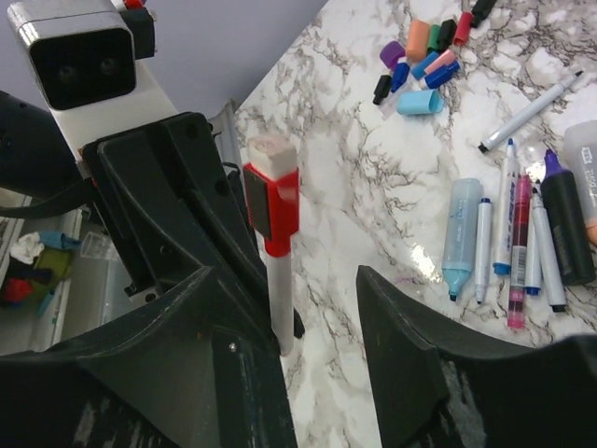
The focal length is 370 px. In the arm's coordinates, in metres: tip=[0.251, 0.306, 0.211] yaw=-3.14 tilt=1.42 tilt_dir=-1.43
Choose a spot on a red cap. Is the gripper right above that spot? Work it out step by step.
Red cap: at (461, 36)
Going straight down, the gripper lands at: (471, 340)
Offset right in the image ≈ 0.061 m (measured parallel to the ground, though from here the point appears left of the landing spot)
Offset up in the image ≈ 0.282 m
Image right, in the arm's axes = (cos(yaw), sin(yaw)) = (cos(-3.14), sin(-3.14)) = (-1.000, -0.002)
Image up, in the arm's axes = (-sin(yaw), cos(yaw)) = (0.002, -1.000)
Move = offset right · image right + offset up · image up = 0.061 · (-1.000, -0.002) + 0.282 · (0.002, -1.000) = (-0.060, -0.282) m
New position = tip + move = (0.251, 0.306) + (-0.060, -0.282) = (0.191, 0.024) m
Length of the move = √((-0.060)² + (-0.282)²) = 0.288 m
Lined up (within 0.02 m)? 0.288 ≥ 0.02, so no
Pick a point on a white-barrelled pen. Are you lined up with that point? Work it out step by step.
White-barrelled pen: at (486, 209)
Going straight down, the gripper lands at: (471, 340)
Offset right in the image ≈ 0.037 m
Offset up in the image ≈ 0.096 m
Image right, in the arm's axes = (cos(yaw), sin(yaw)) = (cos(-3.14), sin(-3.14)) = (-1.000, -0.002)
Image up, in the arm's axes = (-sin(yaw), cos(yaw)) = (0.002, -1.000)
Move = offset right · image right + offset up · image up = 0.037 · (-1.000, -0.002) + 0.096 · (0.002, -1.000) = (-0.037, -0.096) m
New position = tip + move = (0.251, 0.306) + (-0.037, -0.096) = (0.214, 0.210) m
Length of the move = √((-0.037)² + (-0.096)²) = 0.103 m
Lined up (within 0.02 m)? 0.103 ≥ 0.02, so no
